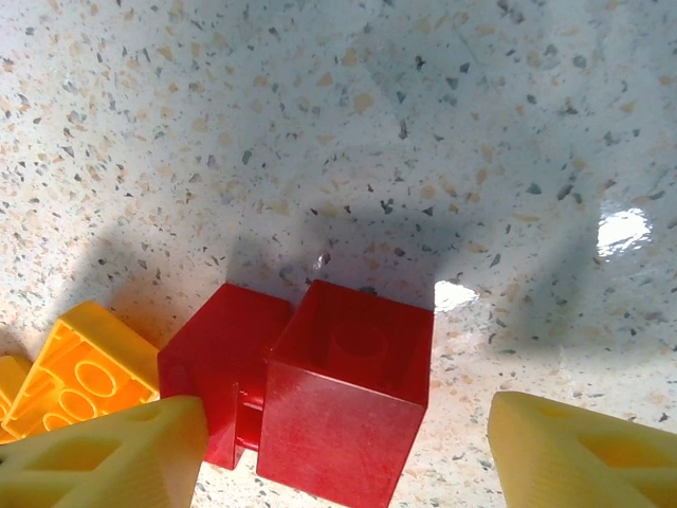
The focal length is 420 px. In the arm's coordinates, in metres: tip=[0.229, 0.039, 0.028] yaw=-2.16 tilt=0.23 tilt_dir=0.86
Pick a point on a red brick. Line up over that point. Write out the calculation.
Red brick: pixel (343, 402)
Spot straight below the gripper: (346, 412)
Error right in the image ≈ 0.001 m
Error up in the image ≈ 0.011 m
Image right, in the arm's axes = (cos(yaw), sin(yaw)) = (cos(-2.16), sin(-2.16)) = (-0.556, -0.831)
Image up, in the arm's axes = (-sin(yaw), cos(yaw)) = (0.831, -0.556)
Move = error right × image right + error up × image up = 0.001 × (-0.556, -0.831) + 0.011 × (0.831, -0.556) = (0.009, -0.007) m
New position = tip + move = (0.229, 0.039) + (0.009, -0.007) = (0.238, 0.032) m
Distance to move = √(0.009² + (-0.007)²) = 0.011 m
Lined up already (within 0.02 m)? 0.011 < 0.02, so yes
